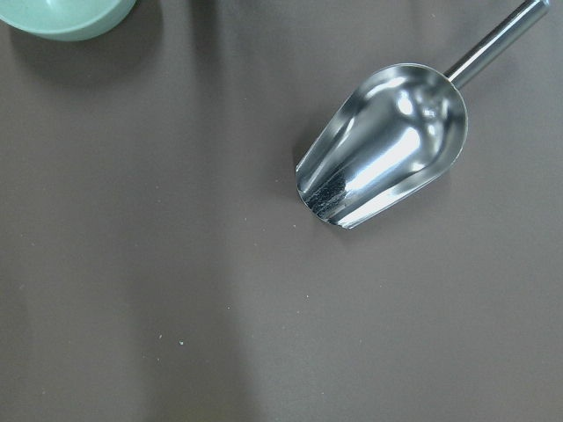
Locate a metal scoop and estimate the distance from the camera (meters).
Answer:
(387, 145), 0.333 meters

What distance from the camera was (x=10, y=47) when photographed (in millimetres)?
357

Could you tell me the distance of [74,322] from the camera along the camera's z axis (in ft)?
1.163

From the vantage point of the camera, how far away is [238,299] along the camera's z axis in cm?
35.6

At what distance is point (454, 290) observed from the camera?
35.8 centimetres

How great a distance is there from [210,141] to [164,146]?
4.1cm

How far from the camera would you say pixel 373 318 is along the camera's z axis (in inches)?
14.06

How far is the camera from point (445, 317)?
358 mm

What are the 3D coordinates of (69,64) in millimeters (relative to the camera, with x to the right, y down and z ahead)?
(-187, -128, 357)

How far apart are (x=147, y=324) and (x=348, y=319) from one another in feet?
0.578

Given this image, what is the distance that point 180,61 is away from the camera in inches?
14.10

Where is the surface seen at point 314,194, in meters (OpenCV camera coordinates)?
(0.027, -0.013, 0.347)

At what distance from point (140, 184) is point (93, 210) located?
4.7cm

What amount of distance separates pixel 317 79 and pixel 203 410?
0.307 m

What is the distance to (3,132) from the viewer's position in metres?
0.356
